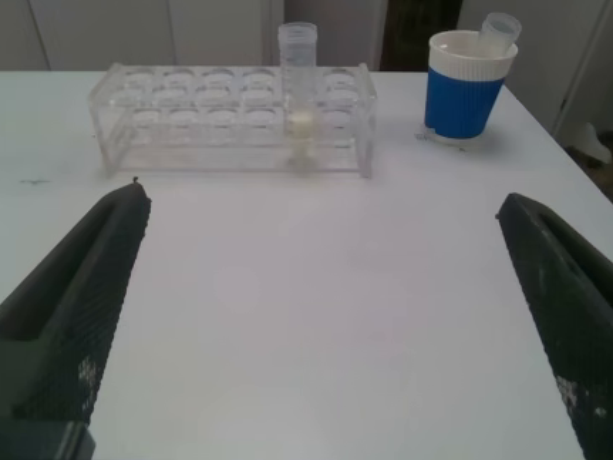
1. I want the one farther from the camera, the spot at [474, 417] or the tube at [299, 84].
The tube at [299, 84].
2. Which is the closer of the two, the spot at [578, 30] or the spot at [491, 218]?
The spot at [491, 218].
3. Could you estimate how far the spot at [397, 128] is from the camera in m? Round it.
Approximately 0.49 meters.
4. Could you check if the spot at [354, 314] is closer to the camera than 0.52 meters?
Yep.
5. Please determine how far apart the spot at [578, 30] and the tube at [299, 84] are. Measure in m. Round it.
Approximately 1.41 meters.
